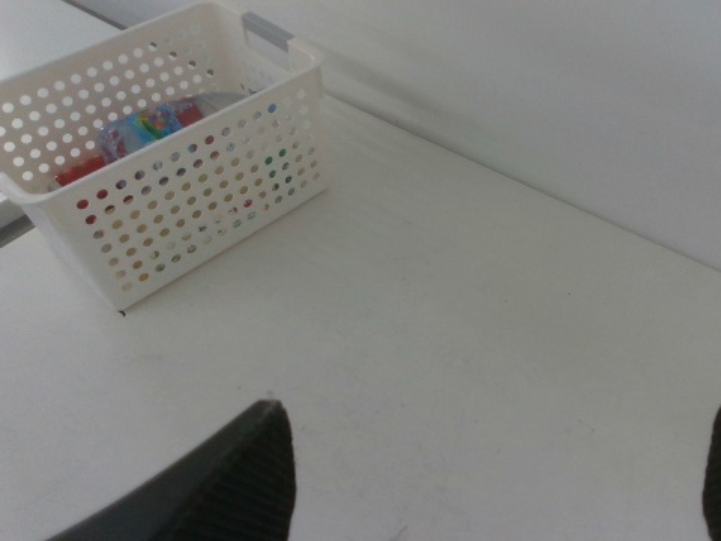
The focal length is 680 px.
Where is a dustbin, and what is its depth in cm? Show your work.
Pixel: (211, 197)
Edges: (105, 41), (229, 246)
Apparent size = sqrt((229 - 105)**2 + (246 - 41)**2) = 240 px
Actual size ~ 22.0 cm
Distance from the camera = focal length * actual size / apparent size = 680 * 22.0 / 240 = 62.3 cm
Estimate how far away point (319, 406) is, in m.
0.522
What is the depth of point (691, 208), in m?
0.602
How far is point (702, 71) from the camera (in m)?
0.517
